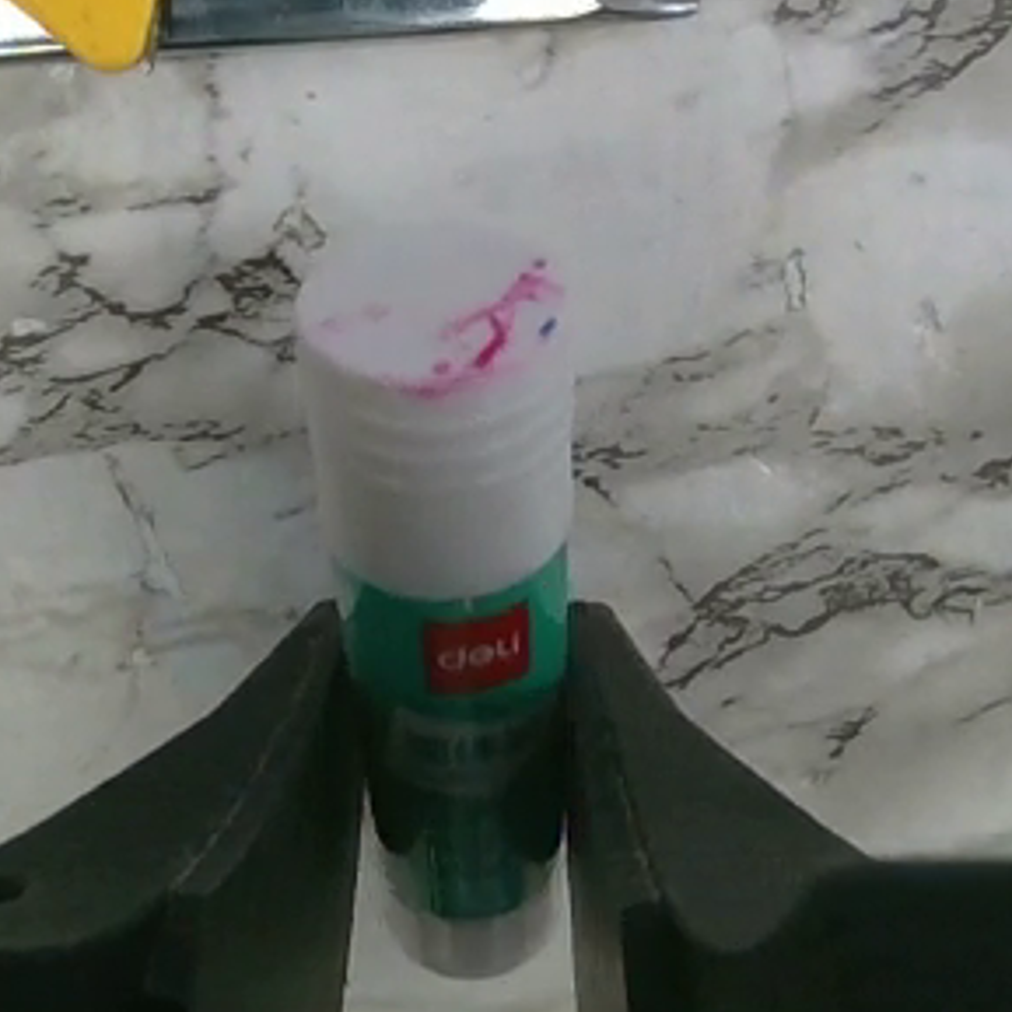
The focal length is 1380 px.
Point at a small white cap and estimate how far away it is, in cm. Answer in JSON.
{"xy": [432, 334], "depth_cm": 9.8}
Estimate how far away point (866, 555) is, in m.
0.159
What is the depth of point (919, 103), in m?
0.143
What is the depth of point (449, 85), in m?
0.136
